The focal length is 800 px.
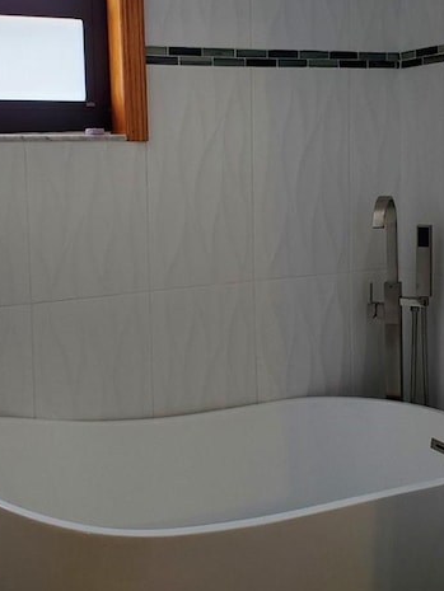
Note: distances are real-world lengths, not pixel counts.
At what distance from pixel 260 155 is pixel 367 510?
1.23 m

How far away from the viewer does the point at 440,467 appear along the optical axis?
2.49m

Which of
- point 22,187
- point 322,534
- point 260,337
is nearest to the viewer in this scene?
point 322,534

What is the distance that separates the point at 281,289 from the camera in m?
2.77

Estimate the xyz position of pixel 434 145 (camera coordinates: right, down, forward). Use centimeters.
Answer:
(73, -52, 274)

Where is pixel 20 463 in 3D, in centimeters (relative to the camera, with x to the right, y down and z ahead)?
(-59, 49, 236)

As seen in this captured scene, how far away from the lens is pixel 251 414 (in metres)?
2.70

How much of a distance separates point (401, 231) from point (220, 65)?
0.91m

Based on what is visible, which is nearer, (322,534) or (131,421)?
(322,534)

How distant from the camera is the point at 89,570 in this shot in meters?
1.73

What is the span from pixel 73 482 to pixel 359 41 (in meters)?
1.76

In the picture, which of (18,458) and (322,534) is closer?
(322,534)

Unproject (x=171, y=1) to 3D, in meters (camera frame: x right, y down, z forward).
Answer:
(-0.16, -0.93, 2.46)

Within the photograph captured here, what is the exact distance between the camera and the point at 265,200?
2697 mm

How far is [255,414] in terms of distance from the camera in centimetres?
271

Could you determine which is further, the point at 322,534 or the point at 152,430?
the point at 152,430

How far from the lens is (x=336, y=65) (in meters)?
2.75

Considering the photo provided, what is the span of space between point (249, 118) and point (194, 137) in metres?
0.21

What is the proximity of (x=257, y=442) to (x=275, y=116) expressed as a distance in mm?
1094

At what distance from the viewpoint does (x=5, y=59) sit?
2.39 metres

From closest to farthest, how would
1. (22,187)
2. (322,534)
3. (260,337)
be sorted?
1. (322,534)
2. (22,187)
3. (260,337)

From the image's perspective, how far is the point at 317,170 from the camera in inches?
109

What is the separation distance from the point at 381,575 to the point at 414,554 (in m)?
0.10
